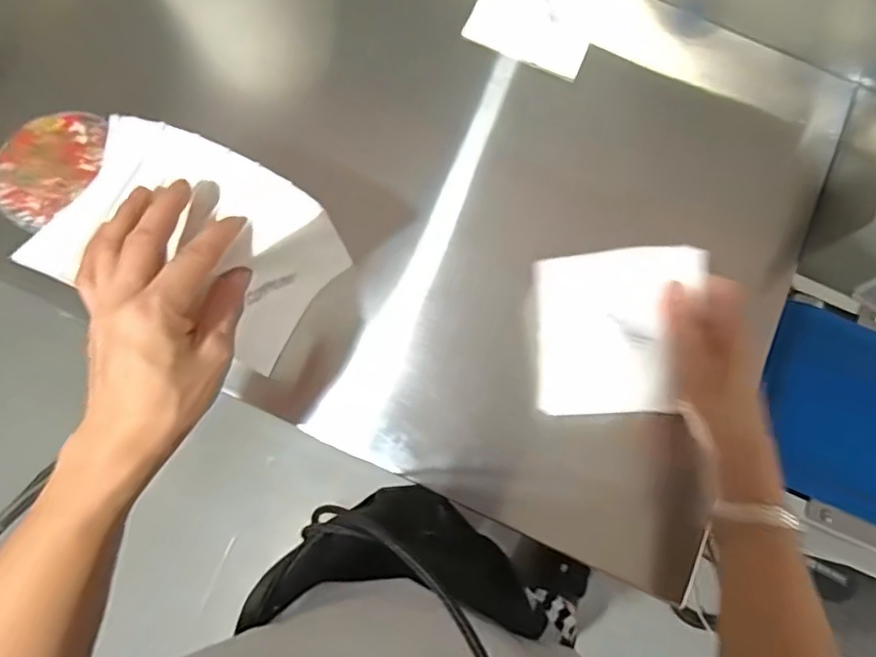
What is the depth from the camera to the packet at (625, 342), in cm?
43.3
